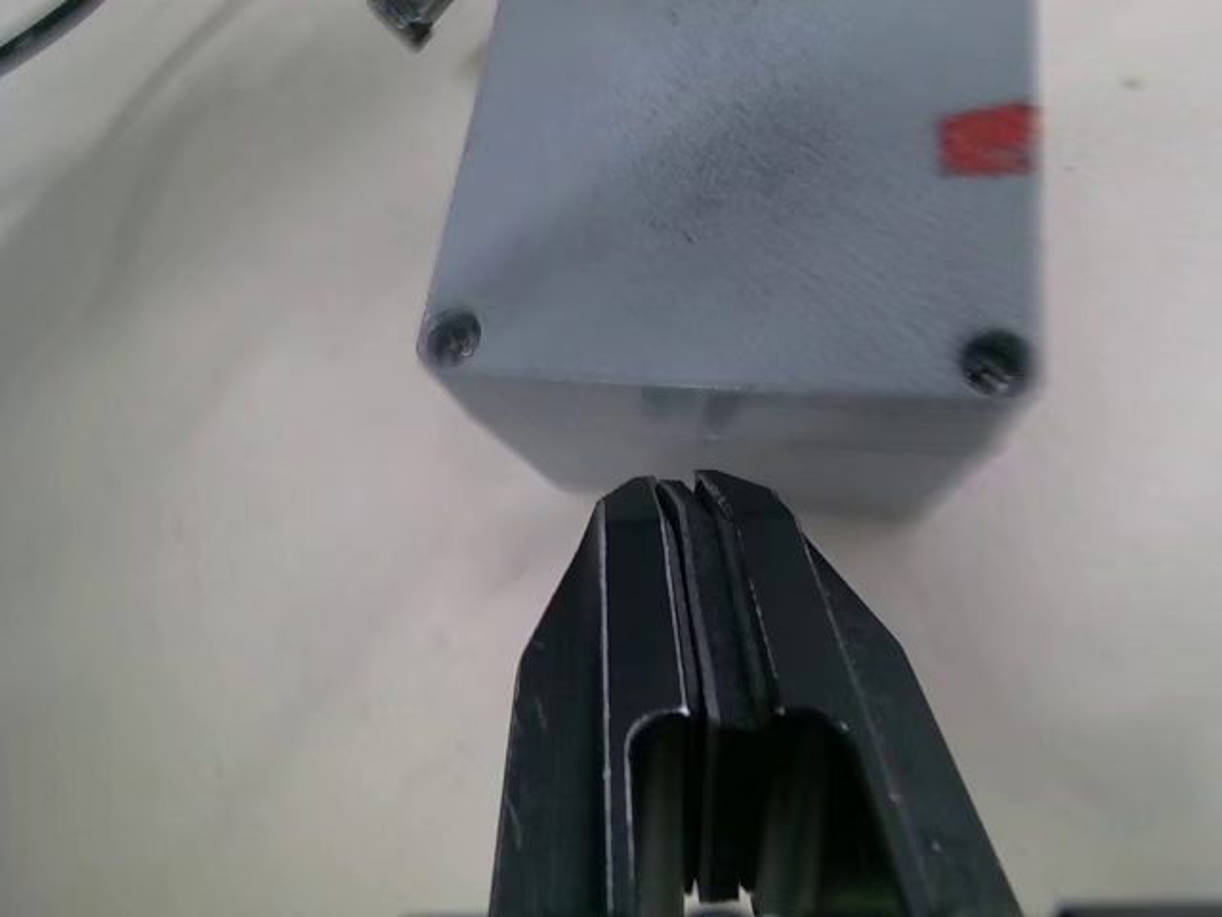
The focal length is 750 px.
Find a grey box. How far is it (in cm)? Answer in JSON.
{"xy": [739, 237], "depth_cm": 8.2}
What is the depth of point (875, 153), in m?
0.081
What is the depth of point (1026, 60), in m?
0.081
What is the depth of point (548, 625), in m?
0.072
